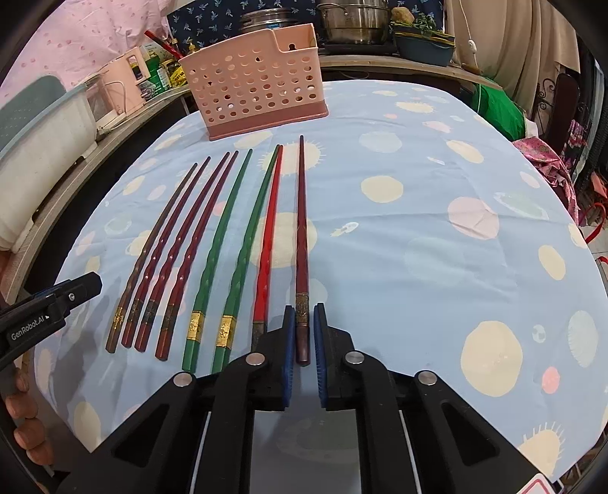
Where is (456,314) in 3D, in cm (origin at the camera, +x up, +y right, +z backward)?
(-3.4, 8.6, -11.1)

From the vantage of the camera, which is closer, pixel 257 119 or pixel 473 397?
pixel 473 397

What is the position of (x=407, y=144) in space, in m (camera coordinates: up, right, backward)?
(0.117, 0.109, -0.214)

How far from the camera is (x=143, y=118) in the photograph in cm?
39.1

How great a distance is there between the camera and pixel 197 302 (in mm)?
140

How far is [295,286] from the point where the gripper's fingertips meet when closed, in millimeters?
22

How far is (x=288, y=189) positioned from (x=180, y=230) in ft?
0.337

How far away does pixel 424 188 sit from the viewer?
172 millimetres

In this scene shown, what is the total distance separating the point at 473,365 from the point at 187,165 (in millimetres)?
351

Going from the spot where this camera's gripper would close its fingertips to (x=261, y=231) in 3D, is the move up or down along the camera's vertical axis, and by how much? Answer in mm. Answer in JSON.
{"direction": "up", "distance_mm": 54}

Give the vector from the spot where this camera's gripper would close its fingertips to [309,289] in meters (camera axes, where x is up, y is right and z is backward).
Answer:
(0.017, 0.001, -0.009)

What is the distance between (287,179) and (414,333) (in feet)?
0.535

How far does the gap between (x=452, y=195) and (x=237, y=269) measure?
0.177 meters

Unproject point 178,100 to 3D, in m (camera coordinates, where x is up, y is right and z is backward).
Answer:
(0.510, -0.419, -0.569)

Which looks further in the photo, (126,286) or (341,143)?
(341,143)

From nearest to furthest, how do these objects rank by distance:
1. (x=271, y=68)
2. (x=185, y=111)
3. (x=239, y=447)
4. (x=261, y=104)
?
(x=239, y=447) < (x=271, y=68) < (x=261, y=104) < (x=185, y=111)

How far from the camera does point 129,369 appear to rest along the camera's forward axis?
0.388 feet

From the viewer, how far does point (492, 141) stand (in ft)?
0.708

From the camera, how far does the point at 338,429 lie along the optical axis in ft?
0.293

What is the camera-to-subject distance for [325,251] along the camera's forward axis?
6.01 inches

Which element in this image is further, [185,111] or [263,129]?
[185,111]

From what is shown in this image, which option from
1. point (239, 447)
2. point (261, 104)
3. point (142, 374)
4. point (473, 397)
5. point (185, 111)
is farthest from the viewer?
point (185, 111)

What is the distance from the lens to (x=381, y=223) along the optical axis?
0.159 metres

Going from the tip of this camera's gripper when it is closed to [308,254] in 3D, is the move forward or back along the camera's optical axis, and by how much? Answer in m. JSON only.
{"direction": "forward", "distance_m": 0.024}

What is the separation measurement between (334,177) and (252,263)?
4.06 inches

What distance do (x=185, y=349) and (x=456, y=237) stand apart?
0.193 metres

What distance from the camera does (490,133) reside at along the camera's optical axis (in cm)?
23.1
